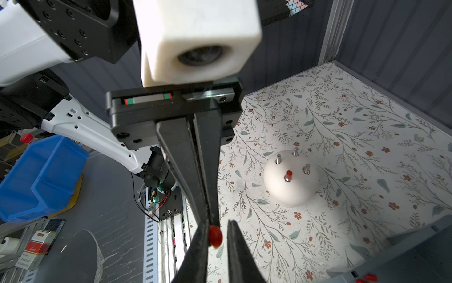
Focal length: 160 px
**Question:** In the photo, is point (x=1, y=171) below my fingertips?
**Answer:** No.

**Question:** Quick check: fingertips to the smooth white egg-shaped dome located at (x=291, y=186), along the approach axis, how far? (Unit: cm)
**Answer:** The smooth white egg-shaped dome located at (x=291, y=186): 19.0 centimetres.

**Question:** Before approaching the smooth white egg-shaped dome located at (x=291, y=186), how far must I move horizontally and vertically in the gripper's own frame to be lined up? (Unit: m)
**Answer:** In gripper coordinates, pointing the fingers straight at the smooth white egg-shaped dome located at (x=291, y=186) calls for a shift of 0.147 metres to the right and 0.140 metres down.

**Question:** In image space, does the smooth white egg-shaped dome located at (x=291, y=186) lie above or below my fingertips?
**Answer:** In the photo, the smooth white egg-shaped dome located at (x=291, y=186) is above the fingertips.

